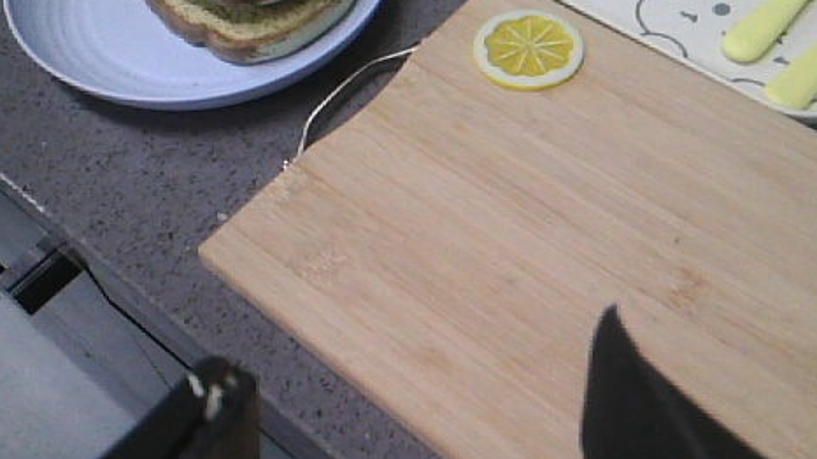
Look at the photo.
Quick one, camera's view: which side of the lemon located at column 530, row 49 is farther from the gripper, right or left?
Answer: right
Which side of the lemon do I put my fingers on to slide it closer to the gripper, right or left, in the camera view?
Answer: right
